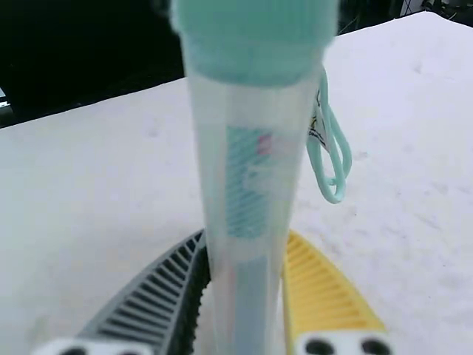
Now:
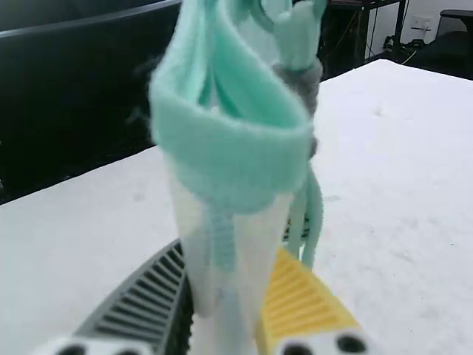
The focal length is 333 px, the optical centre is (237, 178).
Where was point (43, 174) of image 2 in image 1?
[55, 101]
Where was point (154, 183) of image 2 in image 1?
[169, 120]
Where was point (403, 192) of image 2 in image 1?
[435, 156]
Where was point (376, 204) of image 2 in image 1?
[406, 166]
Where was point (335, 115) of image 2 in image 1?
[370, 66]
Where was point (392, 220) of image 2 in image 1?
[421, 184]
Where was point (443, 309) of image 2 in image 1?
[466, 280]
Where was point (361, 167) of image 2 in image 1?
[392, 125]
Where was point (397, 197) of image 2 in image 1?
[429, 160]
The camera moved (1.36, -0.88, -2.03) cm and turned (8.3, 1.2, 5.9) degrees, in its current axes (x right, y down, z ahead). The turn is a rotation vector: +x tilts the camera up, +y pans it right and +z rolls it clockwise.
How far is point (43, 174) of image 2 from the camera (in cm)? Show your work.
Same point in image 1: (55, 101)
Lens distortion: small
With the camera's turn undone = (55, 101) rotated by (-8.3, -1.2, -5.9) degrees = (45, 169)
Parallax in y = 169 − 174 = -5 px, too small to triangulate
Depth ≈ 61.1 cm
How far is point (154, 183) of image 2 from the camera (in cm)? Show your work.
Same point in image 1: (169, 120)
Lens distortion: small
With the camera's turn undone = (169, 120) rotated by (-8.3, -1.2, -5.9) degrees = (160, 176)
Parallax in y = 176 − 183 = -7 px, too small to triangulate
Depth ≈ 45.3 cm
